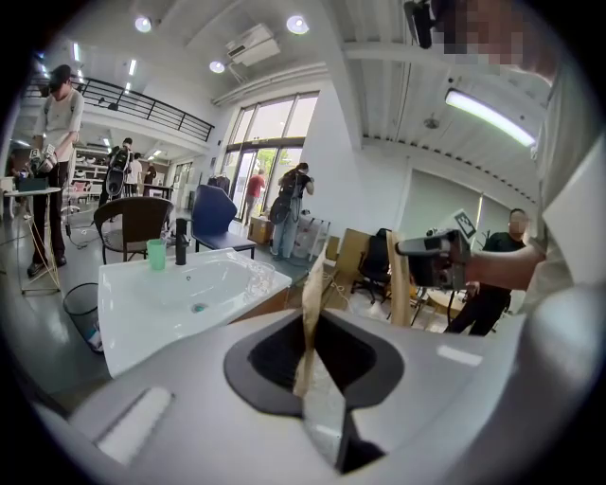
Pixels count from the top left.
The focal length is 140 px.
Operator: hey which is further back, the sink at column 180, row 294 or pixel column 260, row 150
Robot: pixel column 260, row 150
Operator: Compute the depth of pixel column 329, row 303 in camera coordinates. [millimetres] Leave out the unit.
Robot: 1678
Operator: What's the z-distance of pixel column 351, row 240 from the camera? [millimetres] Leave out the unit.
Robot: 2739
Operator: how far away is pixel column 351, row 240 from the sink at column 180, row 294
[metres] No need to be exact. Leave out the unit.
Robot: 2.73
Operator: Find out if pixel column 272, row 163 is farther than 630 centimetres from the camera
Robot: Nope.
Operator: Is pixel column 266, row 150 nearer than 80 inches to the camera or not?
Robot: Nope.
